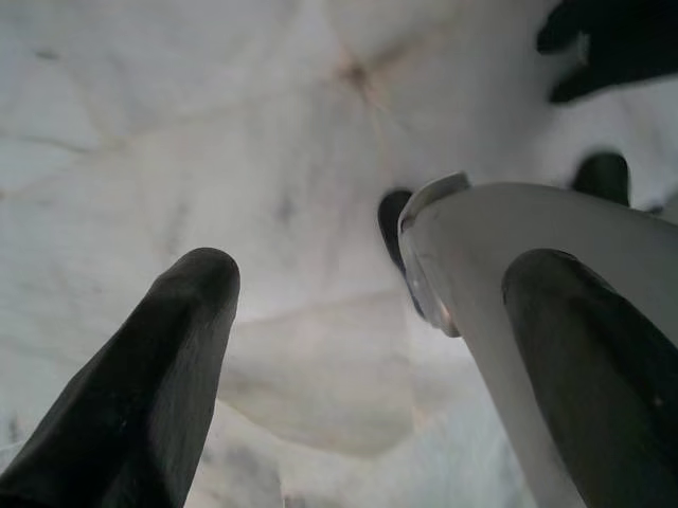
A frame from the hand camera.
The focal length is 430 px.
Work out whether point (198, 347) or point (328, 73) is the more distant one. point (328, 73)
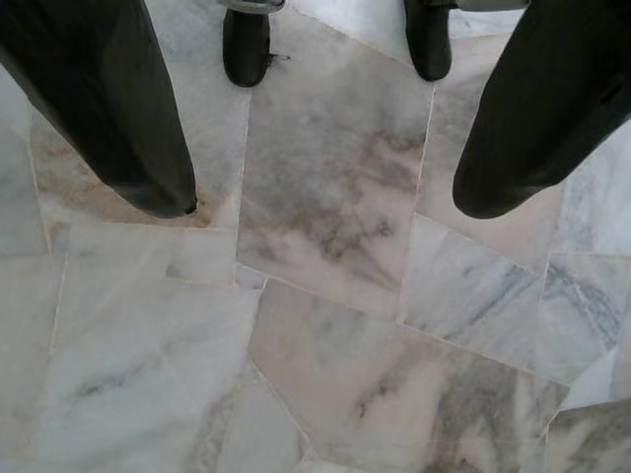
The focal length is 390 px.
Work out whether point (594, 247) or point (186, 372) is the more distant one. point (594, 247)
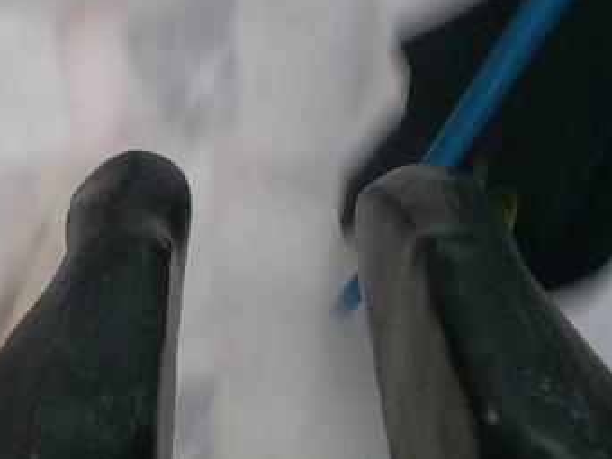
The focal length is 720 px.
Work out whether point (141, 254) or point (242, 72) is the more distant one. point (242, 72)
